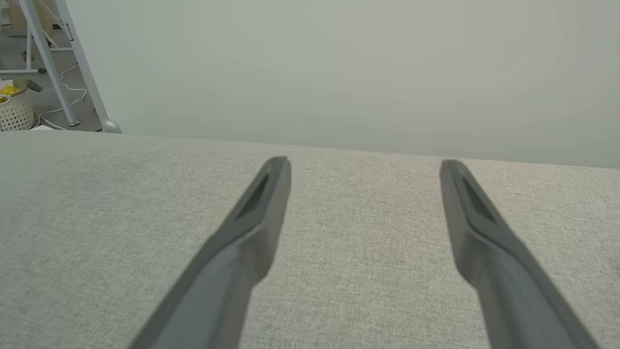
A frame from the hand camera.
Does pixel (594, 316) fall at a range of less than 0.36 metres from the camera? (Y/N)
Y
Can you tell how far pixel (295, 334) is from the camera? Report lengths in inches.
Close to 9.8 inches.
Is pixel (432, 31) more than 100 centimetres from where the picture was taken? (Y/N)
N
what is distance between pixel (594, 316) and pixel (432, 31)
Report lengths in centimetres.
My estimate is 41.6 centimetres.
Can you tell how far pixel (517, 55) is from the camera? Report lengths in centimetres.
Close to 49.7 centimetres.
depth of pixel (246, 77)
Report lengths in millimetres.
Roughly 684 millimetres from the viewpoint.
